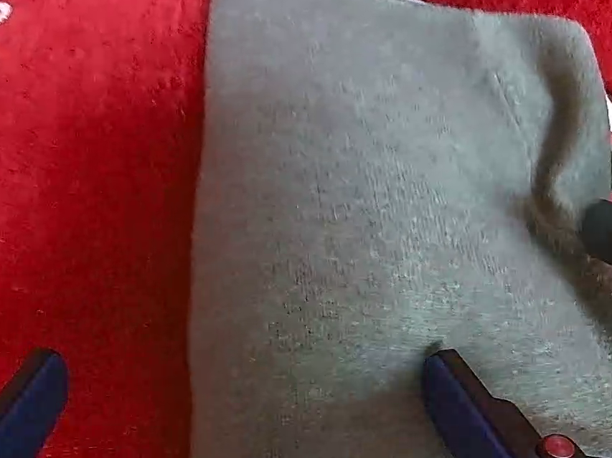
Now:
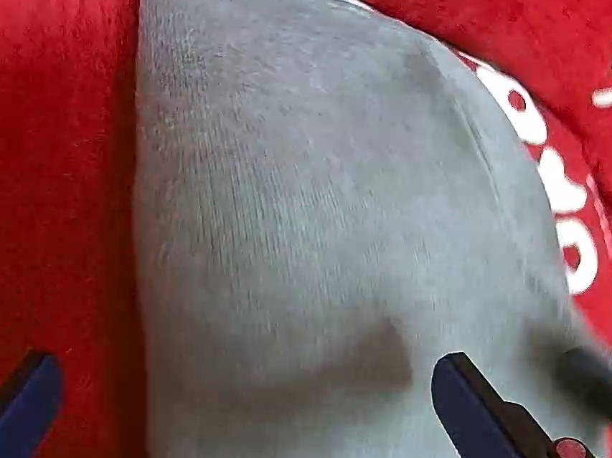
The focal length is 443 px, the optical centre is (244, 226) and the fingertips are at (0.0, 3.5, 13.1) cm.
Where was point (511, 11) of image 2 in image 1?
out of view
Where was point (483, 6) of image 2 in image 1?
out of view
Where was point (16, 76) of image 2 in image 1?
[120, 73]
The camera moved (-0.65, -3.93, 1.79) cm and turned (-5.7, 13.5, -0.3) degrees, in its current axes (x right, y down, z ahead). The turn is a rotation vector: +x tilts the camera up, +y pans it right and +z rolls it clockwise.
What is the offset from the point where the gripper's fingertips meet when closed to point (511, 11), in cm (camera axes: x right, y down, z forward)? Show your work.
In image 1: out of view, so can't triangulate
Estimated depth ~ 22.8 cm
Right of the camera ~ 17.6 cm
Down from the camera ~ -14.2 cm
From the fingertips = (right, down, depth) - fingertips = (17.6, -14.2, 22.8) - (0.0, 3.5, 13.1) = (17.6, -17.7, 9.7) cm
Would the fingertips close on that exact spot? no
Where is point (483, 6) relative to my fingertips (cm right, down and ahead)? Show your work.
In image 1: out of view, so can't triangulate
Estimated depth ~ 23.0 cm
Right of the camera ~ 15.5 cm
Down from the camera ~ -14.2 cm
From the fingertips = (right, down, depth) - fingertips = (15.5, -14.2, 23.0) - (0.0, 3.5, 13.1) = (15.5, -17.7, 9.9) cm
Would the fingertips close on that exact spot? no
